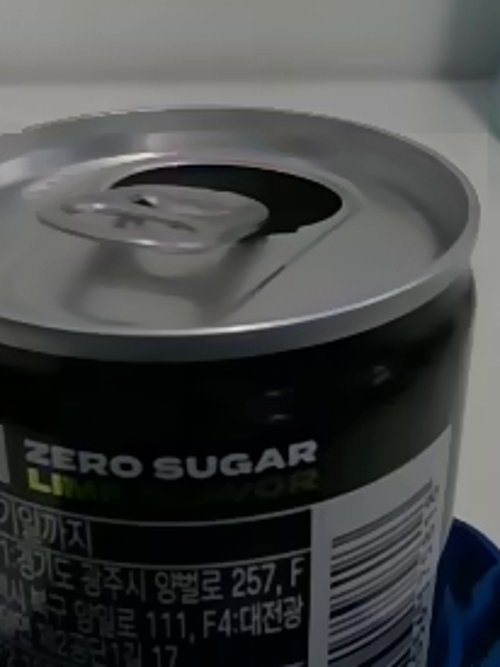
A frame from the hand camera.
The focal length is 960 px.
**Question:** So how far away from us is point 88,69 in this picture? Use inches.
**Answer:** Its depth is about 17.7 in.

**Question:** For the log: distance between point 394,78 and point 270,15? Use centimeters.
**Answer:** Approximately 7.7 cm.

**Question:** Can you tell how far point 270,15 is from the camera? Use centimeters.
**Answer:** Roughly 45.0 cm from the viewpoint.

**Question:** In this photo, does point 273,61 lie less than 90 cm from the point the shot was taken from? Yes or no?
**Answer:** Yes.

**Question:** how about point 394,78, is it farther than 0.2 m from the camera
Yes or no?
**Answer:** Yes.

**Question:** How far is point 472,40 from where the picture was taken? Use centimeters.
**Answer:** Its depth is about 47.8 cm.

